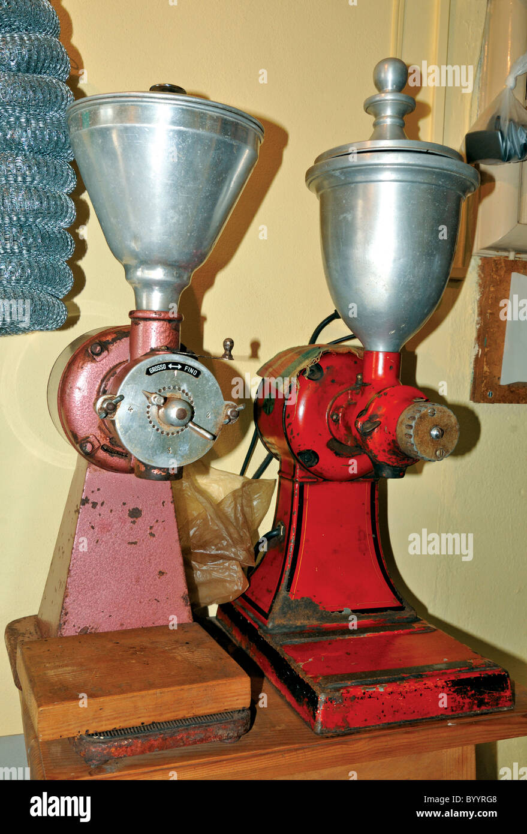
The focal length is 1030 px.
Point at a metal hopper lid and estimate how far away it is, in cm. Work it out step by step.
Location: (390, 117)
Edge pixels: (384, 149), (398, 59)
Size in pixels = sqrt((398 - 384)^2 + (149 - 59)^2) = 91 px
True size ≈ 9.7 cm
Depth = focal length * true size / size in pixels = 1030 * 9.7 / 91 = 109.8 cm
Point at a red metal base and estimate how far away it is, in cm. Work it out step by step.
Location: (373, 674)
Edge pixels: (225, 629), (510, 692)
Size in pixels = sqrt((510 - 225)^2 + (692 - 629)^2) = 292 px
True size ≈ 29.4 cm
Depth = focal length * true size / size in pixels = 1030 * 29.4 / 292 = 103.7 cm
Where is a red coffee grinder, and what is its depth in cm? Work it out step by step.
Location: (364, 444)
Edge pixels: (343, 729), (388, 58)
Size in pixels = sqrt((388 - 343)^2 + (729 - 58)^2) = 673 px
True size ≈ 71.2 cm
Depth = focal length * true size / size in pixels = 1030 * 71.2 / 673 = 109.0 cm
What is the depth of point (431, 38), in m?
1.44
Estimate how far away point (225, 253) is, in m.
1.34
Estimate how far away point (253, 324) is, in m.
1.37
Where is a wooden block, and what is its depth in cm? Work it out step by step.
Location: (127, 680)
Edge pixels: (21, 686), (243, 673)
Size in pixels = sqrt((243 - 21)^2 + (686 - 673)^2) = 222 px
True size ≈ 20.7 cm
Depth = focal length * true size / size in pixels = 1030 * 20.7 / 222 = 96.0 cm
